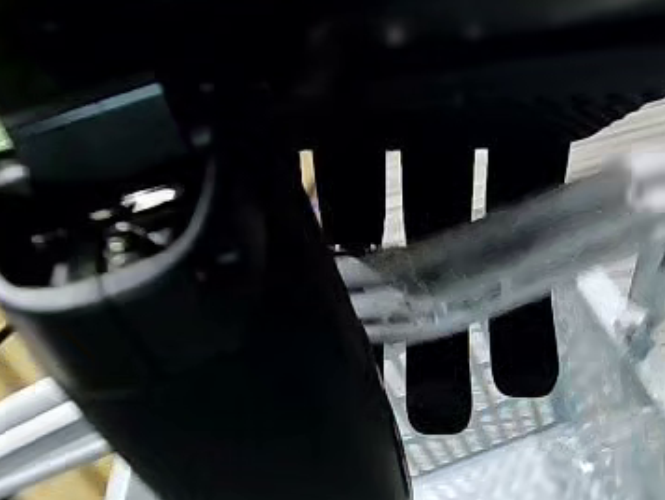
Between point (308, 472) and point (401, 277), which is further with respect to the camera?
point (401, 277)

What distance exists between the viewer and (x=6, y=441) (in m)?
0.17

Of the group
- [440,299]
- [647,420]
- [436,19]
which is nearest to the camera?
[436,19]

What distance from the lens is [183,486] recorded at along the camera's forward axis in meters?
0.07

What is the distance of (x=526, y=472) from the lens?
1.234 feet

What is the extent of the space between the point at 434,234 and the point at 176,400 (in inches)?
2.34

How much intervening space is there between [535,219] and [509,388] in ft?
0.13

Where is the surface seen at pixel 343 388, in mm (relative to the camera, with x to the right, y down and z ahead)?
(1, 18, 69)

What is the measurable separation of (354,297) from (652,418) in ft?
0.62

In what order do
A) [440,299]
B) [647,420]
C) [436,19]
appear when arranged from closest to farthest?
[436,19] → [440,299] → [647,420]

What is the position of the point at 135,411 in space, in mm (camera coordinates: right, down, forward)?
(-22, 18, 64)

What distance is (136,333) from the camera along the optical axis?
57 mm

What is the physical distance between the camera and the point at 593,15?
53 mm

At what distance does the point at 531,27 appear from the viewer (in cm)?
5.4

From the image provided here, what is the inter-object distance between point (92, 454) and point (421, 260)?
5.02 inches

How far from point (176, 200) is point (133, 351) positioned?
0.02 meters

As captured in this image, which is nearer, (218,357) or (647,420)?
(218,357)

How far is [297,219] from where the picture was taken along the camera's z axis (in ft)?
0.21

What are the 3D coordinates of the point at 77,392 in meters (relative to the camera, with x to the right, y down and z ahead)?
(-0.028, 0.016, 0.064)

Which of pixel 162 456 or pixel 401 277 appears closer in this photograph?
pixel 162 456

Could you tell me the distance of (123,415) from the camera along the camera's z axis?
64mm

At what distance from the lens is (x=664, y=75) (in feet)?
0.20
